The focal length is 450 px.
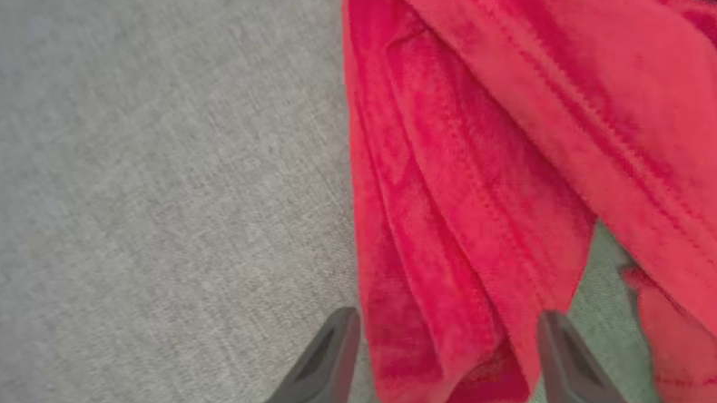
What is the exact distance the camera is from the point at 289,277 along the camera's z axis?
13.0 cm

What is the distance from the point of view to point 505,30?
0.099 meters

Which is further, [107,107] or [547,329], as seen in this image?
[107,107]

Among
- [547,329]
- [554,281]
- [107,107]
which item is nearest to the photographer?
[547,329]

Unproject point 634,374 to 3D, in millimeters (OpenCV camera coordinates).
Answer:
(84, 53, 122)

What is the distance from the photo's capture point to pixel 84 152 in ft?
0.450

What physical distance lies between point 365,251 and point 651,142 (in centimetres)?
7.4

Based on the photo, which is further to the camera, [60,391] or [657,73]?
[60,391]

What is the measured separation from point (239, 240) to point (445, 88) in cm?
7.0

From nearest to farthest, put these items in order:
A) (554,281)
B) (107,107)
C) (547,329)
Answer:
(547,329) → (554,281) → (107,107)

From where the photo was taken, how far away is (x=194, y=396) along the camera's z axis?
12.9 centimetres

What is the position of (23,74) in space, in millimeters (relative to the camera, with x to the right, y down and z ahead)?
(-91, -34, 140)

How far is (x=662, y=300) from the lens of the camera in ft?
0.332

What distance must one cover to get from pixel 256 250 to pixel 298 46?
0.060 meters

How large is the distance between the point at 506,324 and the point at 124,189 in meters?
0.109

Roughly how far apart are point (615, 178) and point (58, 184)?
0.146 m

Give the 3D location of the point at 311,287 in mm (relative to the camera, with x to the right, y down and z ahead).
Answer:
(-13, 24, 130)

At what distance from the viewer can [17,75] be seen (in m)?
0.140

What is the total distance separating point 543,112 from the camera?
10.0 centimetres

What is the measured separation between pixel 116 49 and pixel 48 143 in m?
0.032

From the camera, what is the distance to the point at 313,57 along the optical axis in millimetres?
138

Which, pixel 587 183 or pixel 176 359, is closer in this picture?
pixel 587 183

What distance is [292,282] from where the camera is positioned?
5.12 inches
